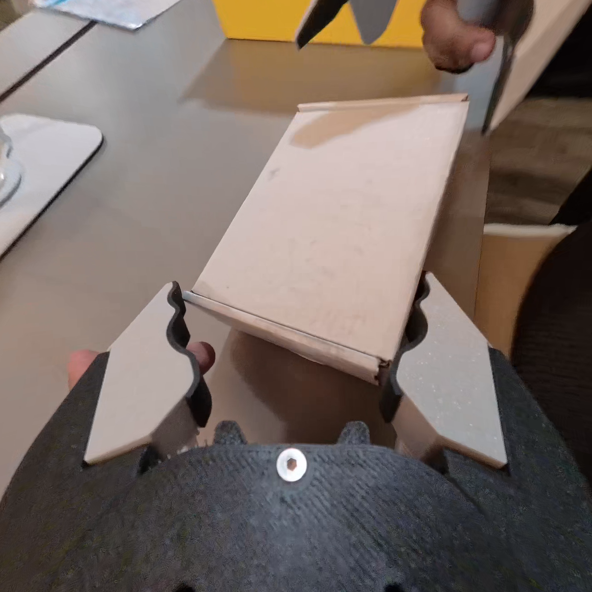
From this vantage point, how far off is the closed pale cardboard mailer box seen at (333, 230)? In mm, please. 121 millimetres.
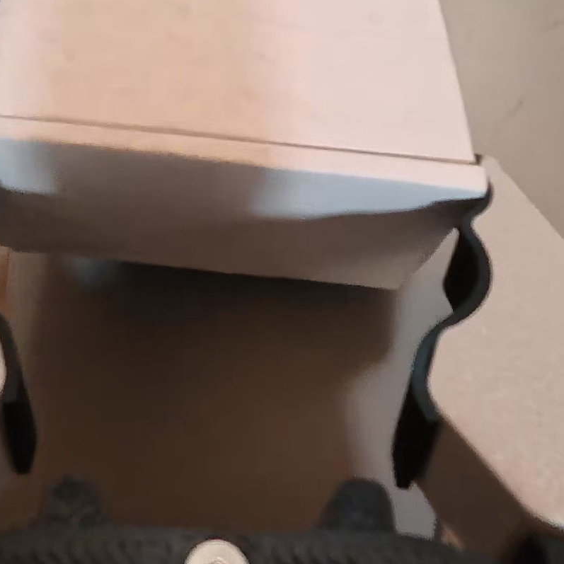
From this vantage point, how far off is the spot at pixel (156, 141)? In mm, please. 103 millimetres.
